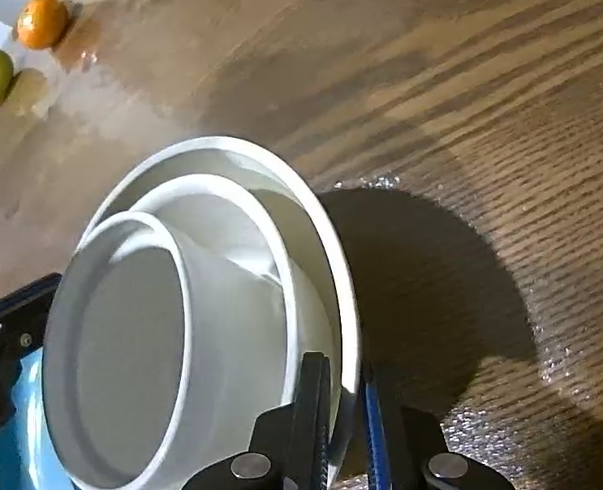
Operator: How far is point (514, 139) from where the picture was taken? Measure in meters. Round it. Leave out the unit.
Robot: 0.16
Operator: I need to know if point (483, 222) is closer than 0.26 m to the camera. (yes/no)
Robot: Yes.
